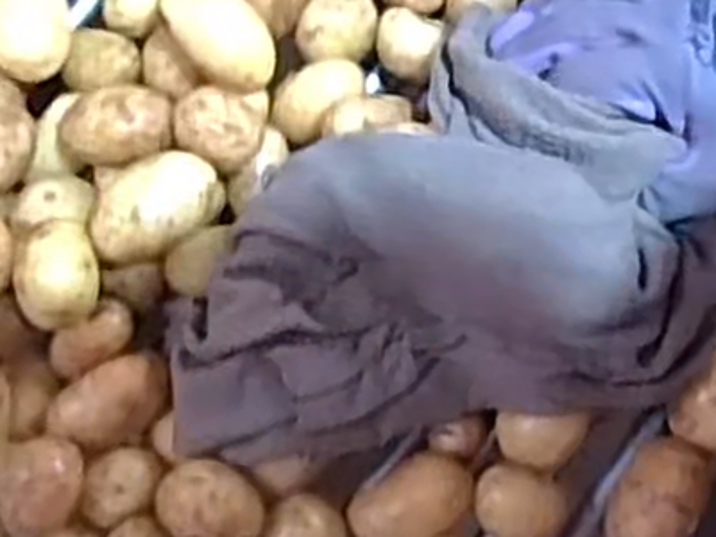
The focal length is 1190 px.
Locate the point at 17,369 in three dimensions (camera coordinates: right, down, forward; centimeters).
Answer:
(-14.9, 4.4, 52.1)

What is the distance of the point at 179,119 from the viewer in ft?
1.642

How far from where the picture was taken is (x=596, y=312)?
463 millimetres

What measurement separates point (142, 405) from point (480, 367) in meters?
0.145

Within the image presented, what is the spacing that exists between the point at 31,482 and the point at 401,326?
161 millimetres

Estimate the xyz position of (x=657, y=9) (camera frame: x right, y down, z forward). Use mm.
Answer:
(120, -104, 476)

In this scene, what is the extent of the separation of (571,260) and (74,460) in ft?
0.717

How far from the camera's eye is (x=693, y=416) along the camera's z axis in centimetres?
50.6

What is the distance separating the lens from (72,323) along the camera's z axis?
49.1cm

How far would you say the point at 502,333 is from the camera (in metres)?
0.475

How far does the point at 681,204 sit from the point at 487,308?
91mm

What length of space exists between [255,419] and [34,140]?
15.7cm

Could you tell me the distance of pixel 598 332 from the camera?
1.528 ft

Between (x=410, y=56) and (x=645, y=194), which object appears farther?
(x=410, y=56)

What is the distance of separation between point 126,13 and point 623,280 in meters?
0.257

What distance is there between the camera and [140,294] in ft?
1.706

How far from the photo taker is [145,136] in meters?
0.504

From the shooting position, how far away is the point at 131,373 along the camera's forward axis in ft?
1.673

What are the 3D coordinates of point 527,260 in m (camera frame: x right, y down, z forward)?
(0.066, -0.003, 0.462)

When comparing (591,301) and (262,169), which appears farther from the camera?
(262,169)

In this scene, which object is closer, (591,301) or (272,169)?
(591,301)
